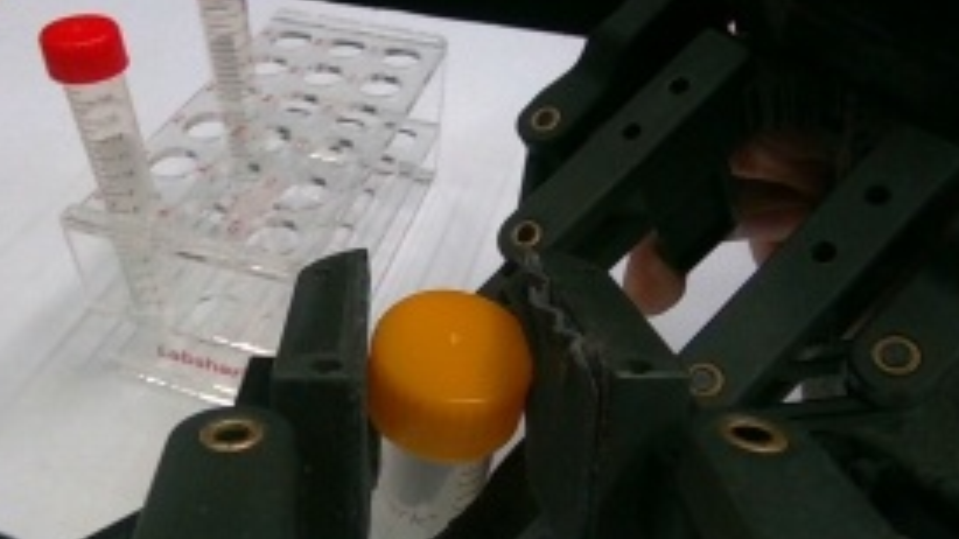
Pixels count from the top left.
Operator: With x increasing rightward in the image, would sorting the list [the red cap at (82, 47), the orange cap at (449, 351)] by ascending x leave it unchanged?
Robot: yes
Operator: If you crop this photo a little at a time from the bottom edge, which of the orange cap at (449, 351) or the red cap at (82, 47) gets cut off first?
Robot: the orange cap
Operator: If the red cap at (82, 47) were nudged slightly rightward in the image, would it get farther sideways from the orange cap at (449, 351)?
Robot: no
